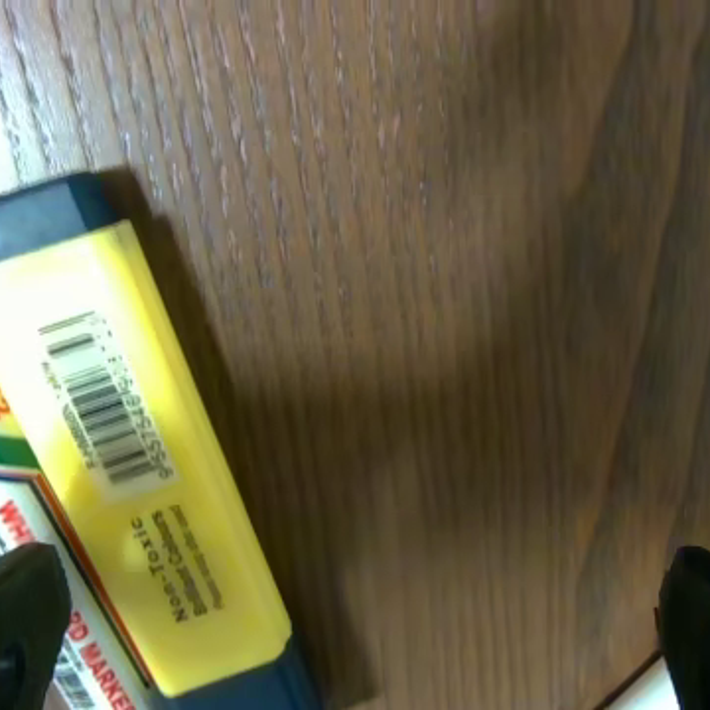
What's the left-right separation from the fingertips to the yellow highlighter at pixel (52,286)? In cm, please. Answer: Left 4.0 centimetres.
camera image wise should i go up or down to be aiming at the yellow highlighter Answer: Up.
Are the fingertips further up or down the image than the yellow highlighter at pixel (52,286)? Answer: Down.
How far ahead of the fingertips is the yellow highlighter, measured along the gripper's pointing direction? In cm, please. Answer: 1.0 centimetres.
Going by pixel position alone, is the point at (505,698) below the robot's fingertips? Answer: Yes.
